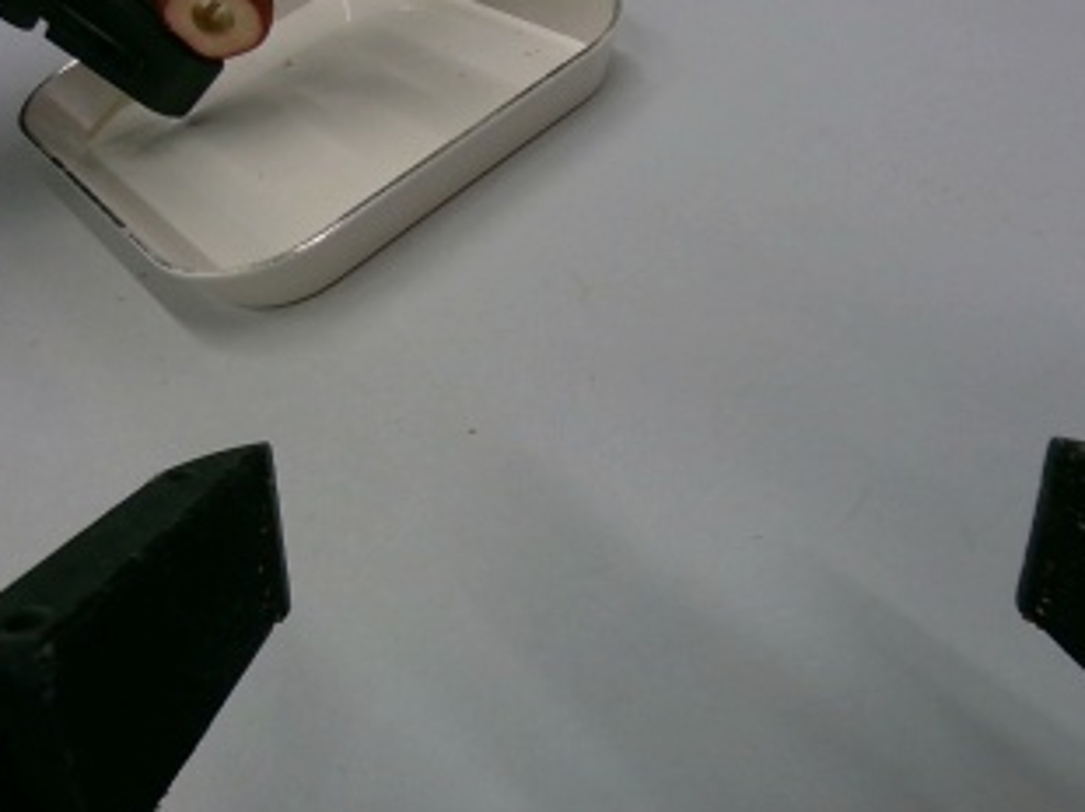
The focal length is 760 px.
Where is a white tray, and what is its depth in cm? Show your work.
Pixel: (243, 197)
Edge pixels: (80, 213), (608, 61)
Size in pixels = sqrt((608 - 80)^2 + (213 - 61)^2) = 549 px
Physical size: about 16.4 cm
Depth = focal length * physical size / size in pixels = 760 * 16.4 / 549 = 22.7 cm
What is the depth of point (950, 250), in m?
0.167
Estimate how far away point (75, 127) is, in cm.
24.7
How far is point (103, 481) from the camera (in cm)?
16.6
